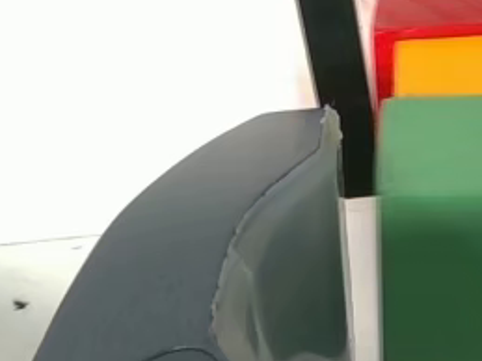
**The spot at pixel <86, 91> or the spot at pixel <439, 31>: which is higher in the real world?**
the spot at pixel <439, 31>

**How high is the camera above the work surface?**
22.2cm

